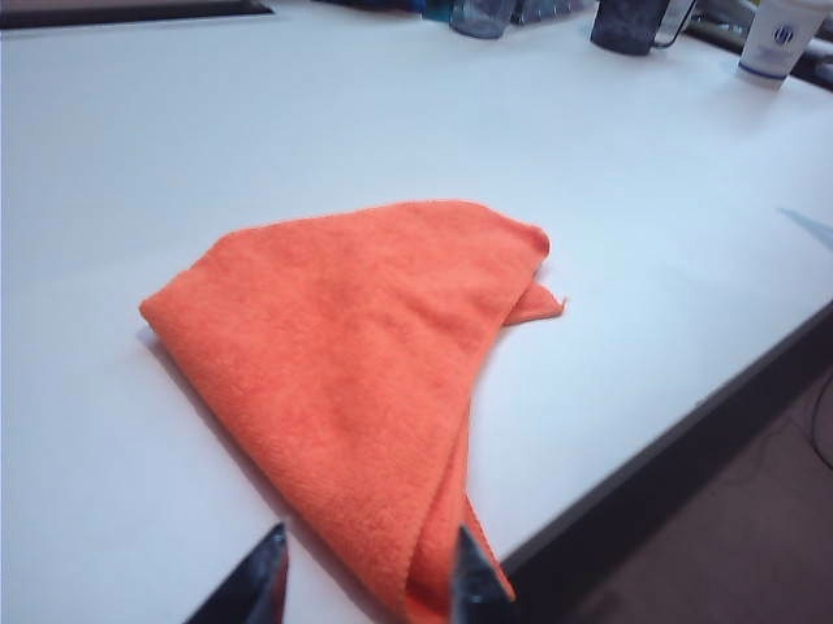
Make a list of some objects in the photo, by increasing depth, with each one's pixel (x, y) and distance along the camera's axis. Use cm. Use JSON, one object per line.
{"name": "orange cloth", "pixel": [344, 354], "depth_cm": 24.7}
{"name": "white paper cup", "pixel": [781, 30], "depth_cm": 63.4}
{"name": "dark mug", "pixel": [622, 26], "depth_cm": 67.0}

